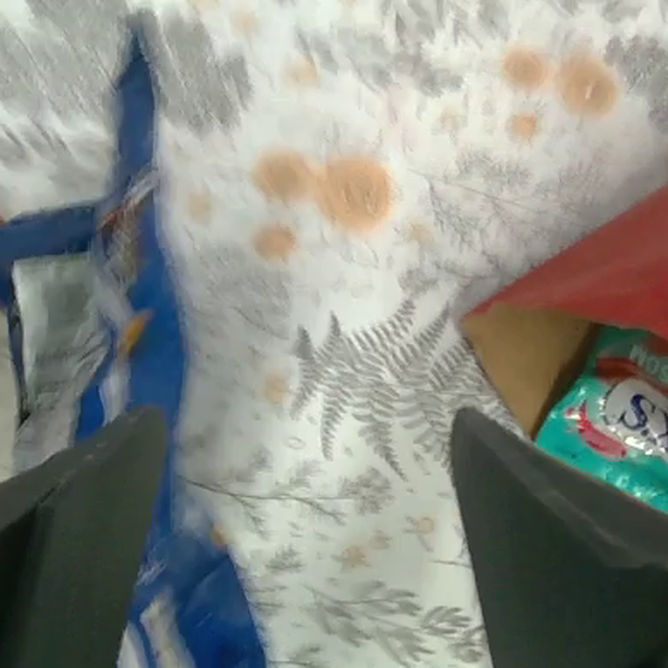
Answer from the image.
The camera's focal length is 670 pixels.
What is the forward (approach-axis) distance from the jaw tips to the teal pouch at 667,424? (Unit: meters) About 0.108 meters
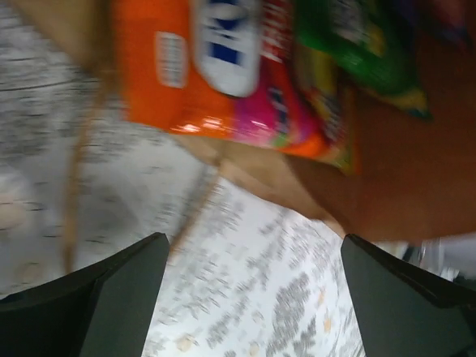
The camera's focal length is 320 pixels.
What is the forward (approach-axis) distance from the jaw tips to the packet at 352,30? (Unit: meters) About 0.086 meters
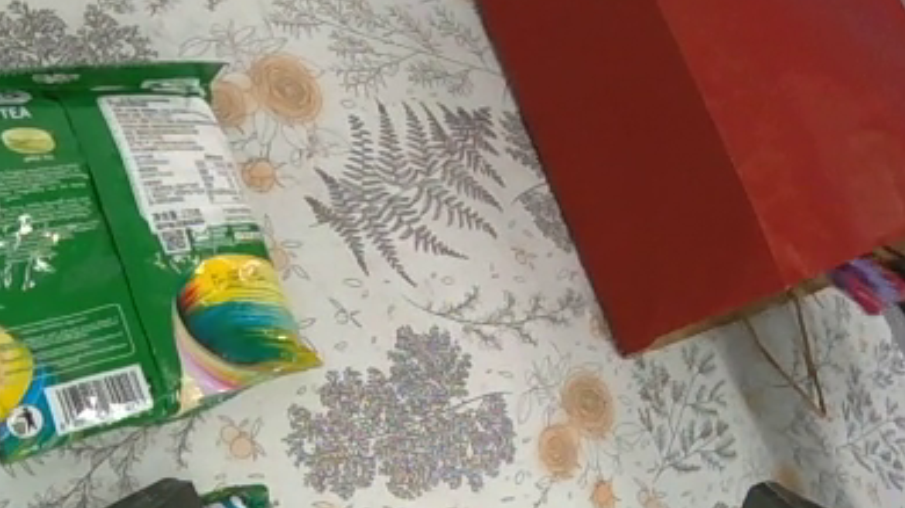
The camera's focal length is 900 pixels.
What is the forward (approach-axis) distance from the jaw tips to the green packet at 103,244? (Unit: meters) About 0.185 meters
